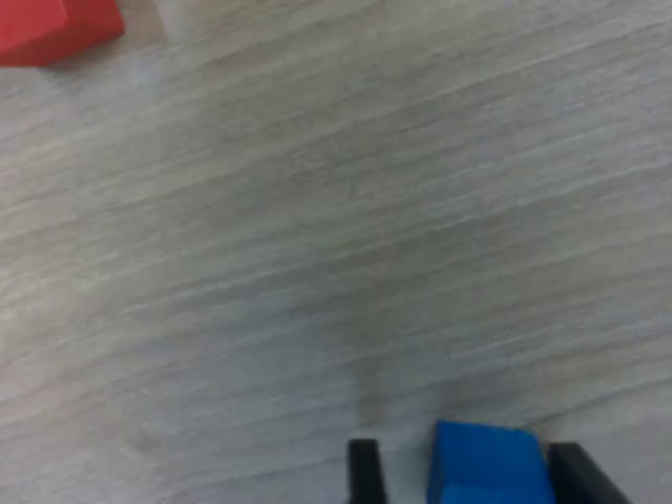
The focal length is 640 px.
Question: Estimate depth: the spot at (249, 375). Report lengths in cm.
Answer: around 17.1 centimeters

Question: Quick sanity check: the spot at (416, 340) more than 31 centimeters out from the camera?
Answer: no

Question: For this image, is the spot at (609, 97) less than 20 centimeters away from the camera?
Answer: yes

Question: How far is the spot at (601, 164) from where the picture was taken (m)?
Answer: around 0.145 meters

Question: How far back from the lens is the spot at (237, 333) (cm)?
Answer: around 16.8 centimeters

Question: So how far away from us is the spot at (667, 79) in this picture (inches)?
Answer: around 5.5 inches

